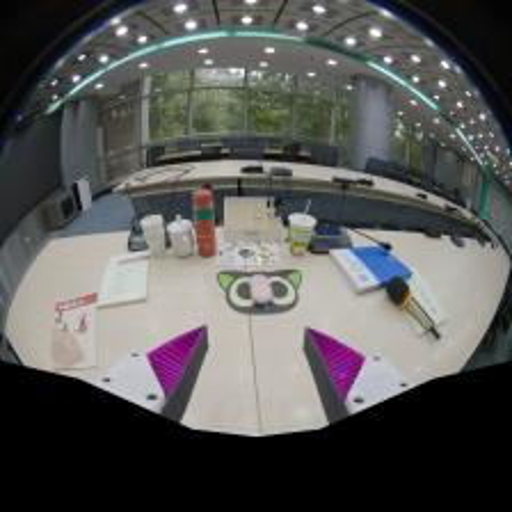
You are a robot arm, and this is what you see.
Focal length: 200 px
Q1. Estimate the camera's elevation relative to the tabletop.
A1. approximately 40.1 cm

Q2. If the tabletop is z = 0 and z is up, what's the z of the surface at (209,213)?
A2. approximately 15.8 cm

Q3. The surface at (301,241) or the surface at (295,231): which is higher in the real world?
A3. the surface at (295,231)

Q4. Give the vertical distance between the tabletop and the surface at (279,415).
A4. approximately 0.0 cm

